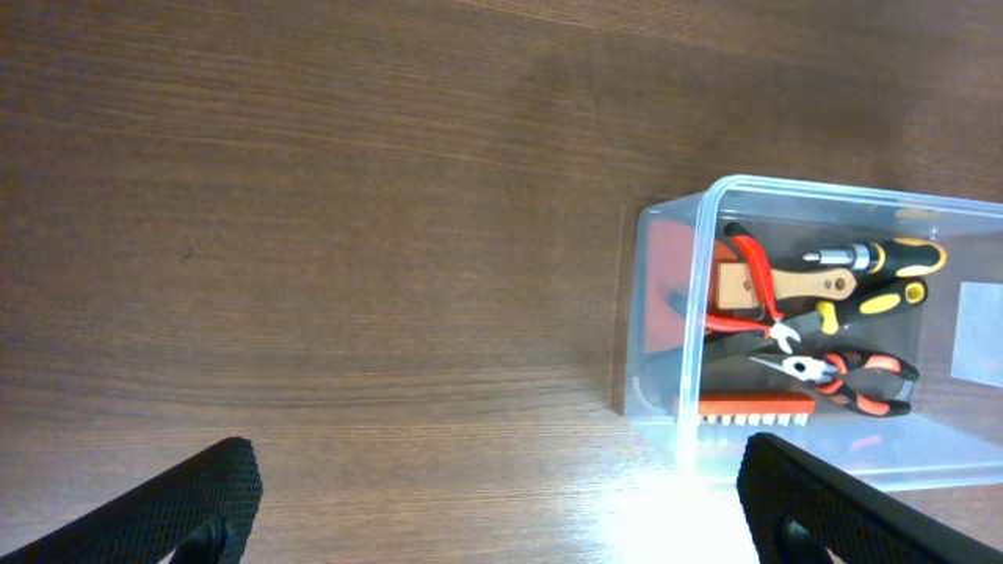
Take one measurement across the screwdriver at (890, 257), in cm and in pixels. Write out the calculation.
Actual span ~ 12.0 cm
Opposite edges: (803, 257), (947, 257)
Span in the image = 947 - 803 = 144 px
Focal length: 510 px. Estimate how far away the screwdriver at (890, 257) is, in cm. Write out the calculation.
Distance = focal length * actual span / span in the image = 510 * 12.0 / 144 = 42.5 cm
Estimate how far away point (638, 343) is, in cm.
38.0
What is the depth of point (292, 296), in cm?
32.1
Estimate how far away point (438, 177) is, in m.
0.339
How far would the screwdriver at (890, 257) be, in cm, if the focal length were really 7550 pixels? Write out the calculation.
Distance = focal length * actual span / span in the image = 7550 * 12.0 / 144 = 629.2 cm
